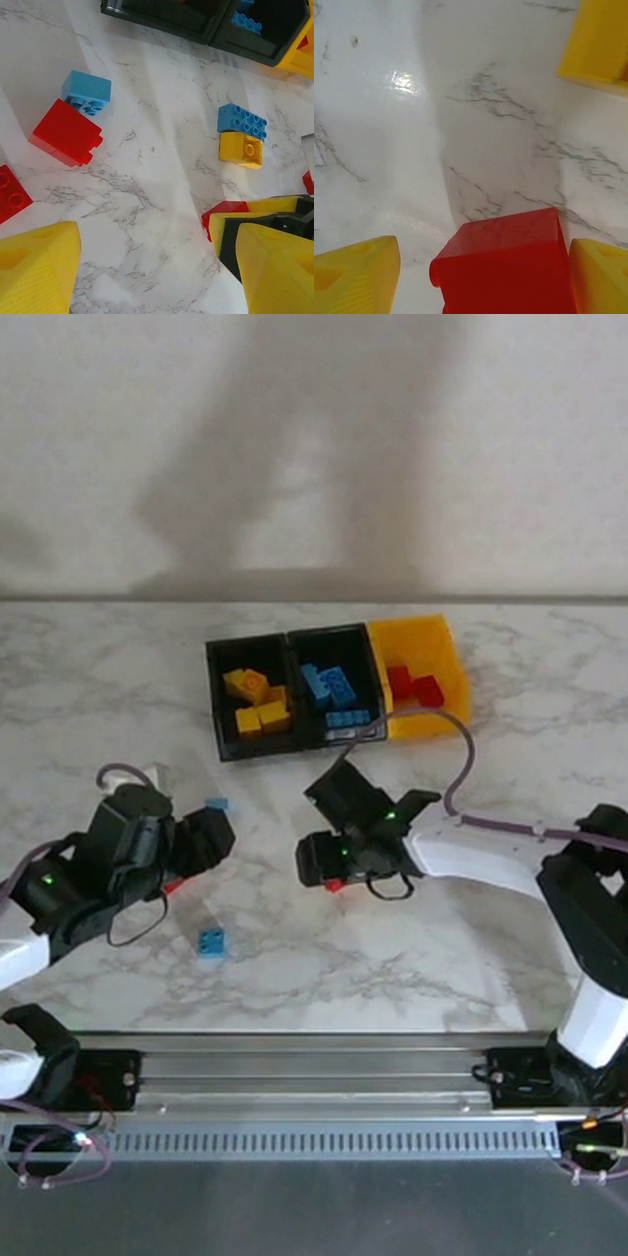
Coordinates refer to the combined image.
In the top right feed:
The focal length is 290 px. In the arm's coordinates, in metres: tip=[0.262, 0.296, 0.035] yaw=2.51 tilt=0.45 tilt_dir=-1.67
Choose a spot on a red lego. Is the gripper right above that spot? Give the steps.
Red lego: pixel (504, 256)
Where the gripper would land: (484, 252)
Gap right in the image ≈ 0.008 m
Gap up in the image ≈ 0.003 m
Image right, in the arm's axes = (cos(yaw), sin(yaw)) = (cos(2.51), sin(2.51)) = (-0.807, 0.590)
Image up, in the arm's axes = (-sin(yaw), cos(yaw)) = (-0.590, -0.807)
Move = gap right × image right + gap up × image up = 0.008 × (-0.807, 0.590) + 0.003 × (-0.590, -0.807) = (-0.008, 0.002) m
New position = tip + move = (0.262, 0.296) + (-0.008, 0.002) = (0.254, 0.298) m
Distance to move = √((-0.008)² + 0.002²) = 0.008 m
Lined up (within 0.02 m)? 0.008 < 0.02, so yes
